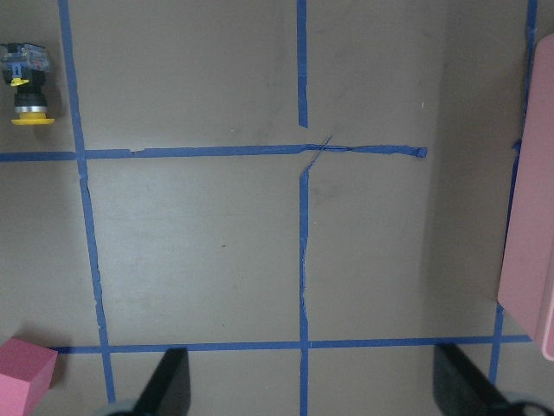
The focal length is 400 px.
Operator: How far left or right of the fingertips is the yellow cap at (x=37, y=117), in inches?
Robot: 10.2 inches to the left
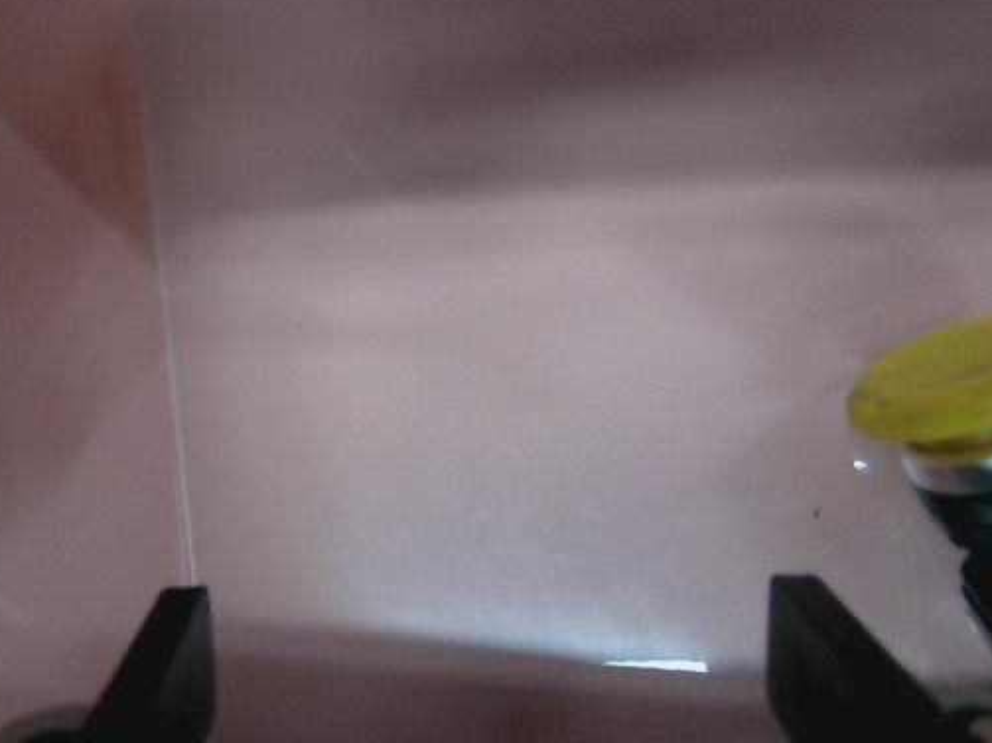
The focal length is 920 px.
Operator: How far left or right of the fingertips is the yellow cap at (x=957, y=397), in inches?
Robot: 2.8 inches to the right
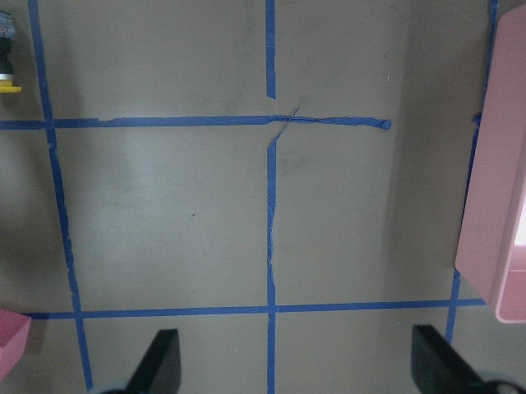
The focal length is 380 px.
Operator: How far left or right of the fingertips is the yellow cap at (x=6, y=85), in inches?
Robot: 10.8 inches to the left
